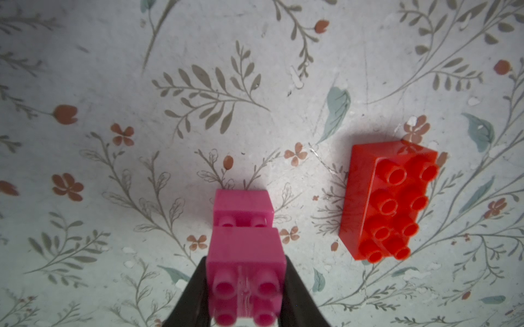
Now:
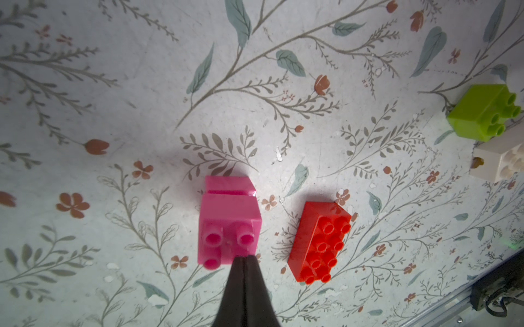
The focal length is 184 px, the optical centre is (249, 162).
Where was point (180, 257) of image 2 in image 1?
[197, 237]
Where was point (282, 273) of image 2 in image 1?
[333, 250]
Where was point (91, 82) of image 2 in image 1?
[30, 30]
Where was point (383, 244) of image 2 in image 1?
[502, 199]
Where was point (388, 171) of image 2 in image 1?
[505, 69]
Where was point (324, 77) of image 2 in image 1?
out of view
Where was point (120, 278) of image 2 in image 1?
[140, 263]
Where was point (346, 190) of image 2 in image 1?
[422, 118]
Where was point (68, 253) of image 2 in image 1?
[82, 239]
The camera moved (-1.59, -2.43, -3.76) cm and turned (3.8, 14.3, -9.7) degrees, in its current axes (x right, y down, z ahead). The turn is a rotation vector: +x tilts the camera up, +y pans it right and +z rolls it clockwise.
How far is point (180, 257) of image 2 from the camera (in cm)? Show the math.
Same point in image 1: (197, 237)
Lens distortion: small
Without the rotation = (197, 237) rotated by (-3.8, -14.3, 9.7) degrees = (124, 246)
Parallax in x = 124 - 180 = -56 px
Pixels from centre = 124 - 249 = -125 px
Depth = (focal length · move right - pixels from centre · move ahead) / parallax = (184 · (-1.59) - (-125) · (-3.76)) / (-56) = (-292.56 - 470) / (-56) = -762.56 / (-56) = 13.6 cm
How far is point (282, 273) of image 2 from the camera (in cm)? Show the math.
Same point in image 1: (333, 250)
Lens distortion: small, but non-square pixels can throw off triangulation
Depth ≈ 17.5 cm
